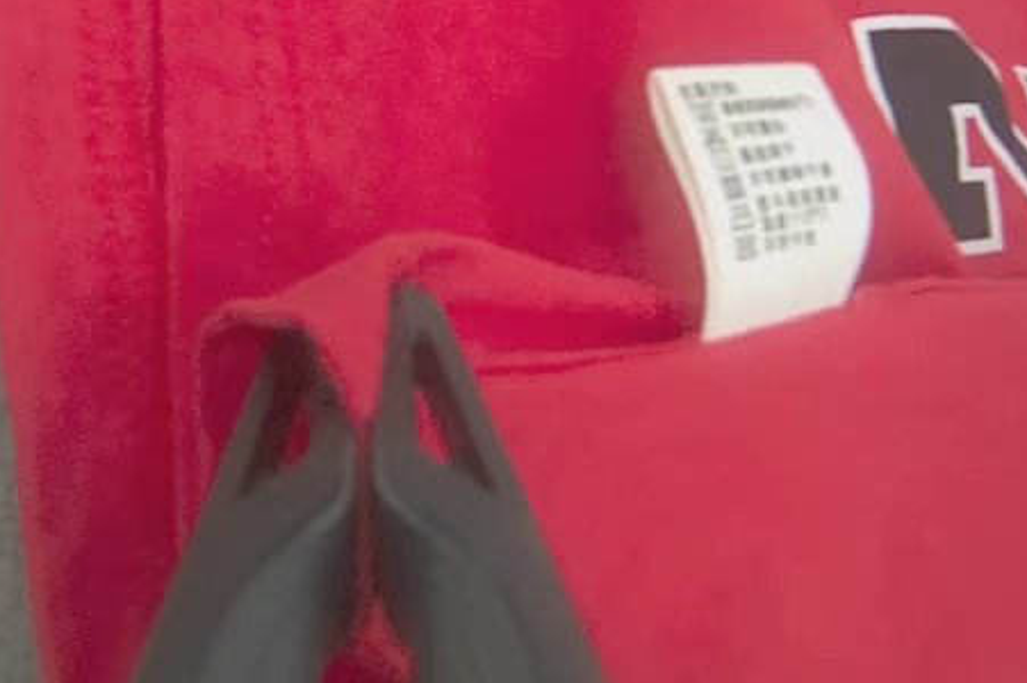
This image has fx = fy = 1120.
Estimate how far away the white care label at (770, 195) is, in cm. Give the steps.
Physical size: about 3.2 cm
Endpoints: (741, 64), (798, 315)
Apparent size = sqrt((798 - 741)^2 + (315 - 64)^2) = 257 px
Depth = focal length * physical size / apparent size = 1120 * 3.2 / 257 = 13.9 cm
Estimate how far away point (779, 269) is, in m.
0.131
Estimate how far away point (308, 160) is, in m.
0.128
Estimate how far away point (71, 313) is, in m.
0.111
